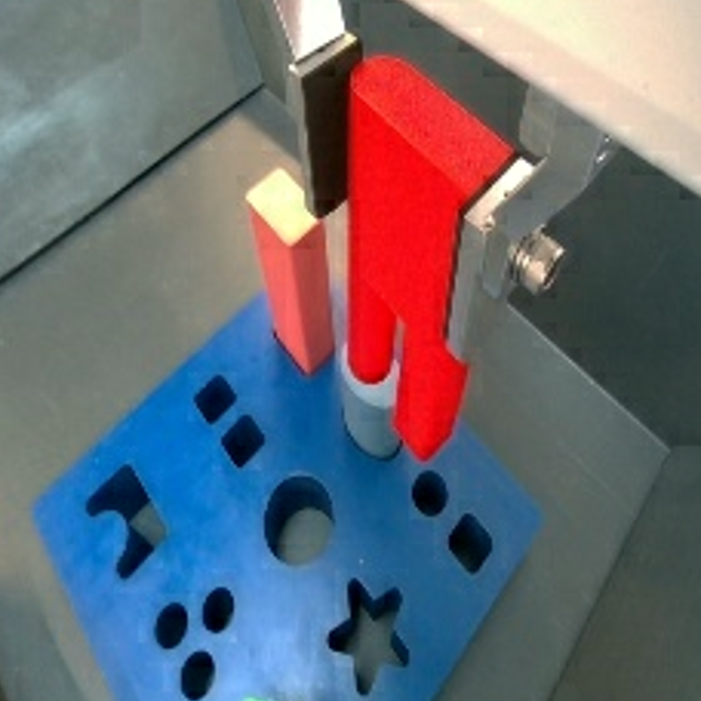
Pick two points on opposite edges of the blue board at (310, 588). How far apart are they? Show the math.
Actual size: about 24.3 cm
Edges: (93, 450), (446, 675)
Size in the image = sqrt((446 - 93)^2 + (675 - 450)^2) = 419 px
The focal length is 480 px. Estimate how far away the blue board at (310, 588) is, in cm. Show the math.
Distance from the camera = focal length * actual size / size in the image = 480 * 24.3 / 419 = 27.8 cm
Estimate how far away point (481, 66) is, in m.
0.362
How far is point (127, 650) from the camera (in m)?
0.264
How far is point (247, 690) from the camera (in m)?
0.256
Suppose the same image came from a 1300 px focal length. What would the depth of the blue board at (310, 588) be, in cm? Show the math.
Distance from the camera = focal length * actual size / size in the image = 1300 * 24.3 / 419 = 75.4 cm
